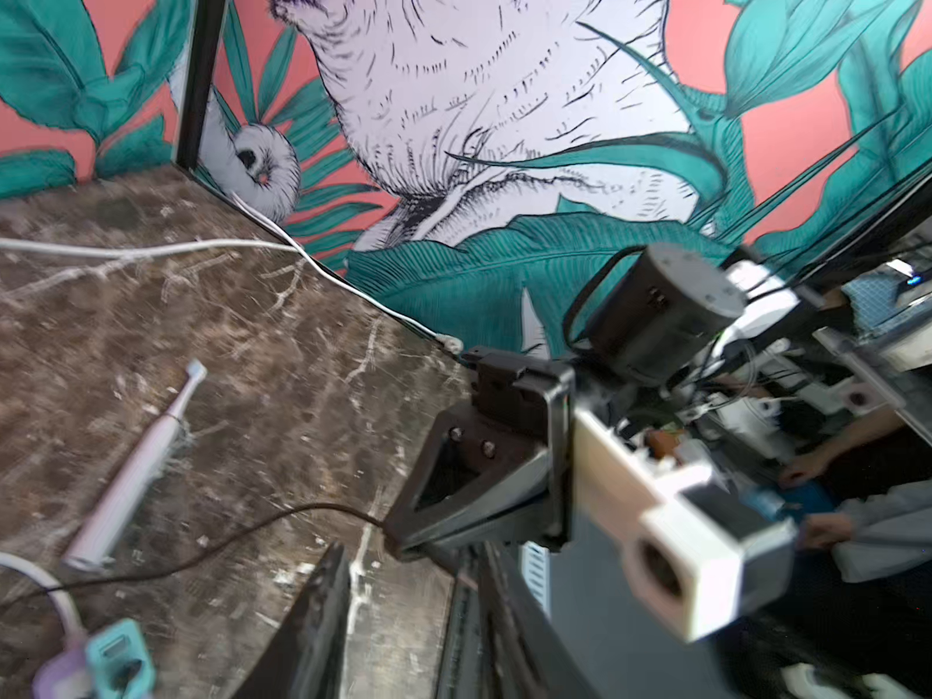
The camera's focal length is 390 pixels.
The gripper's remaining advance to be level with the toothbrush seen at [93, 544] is 144 millimeters.
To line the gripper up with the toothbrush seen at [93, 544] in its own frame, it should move 250 millimeters to the left and 186 millimeters down.
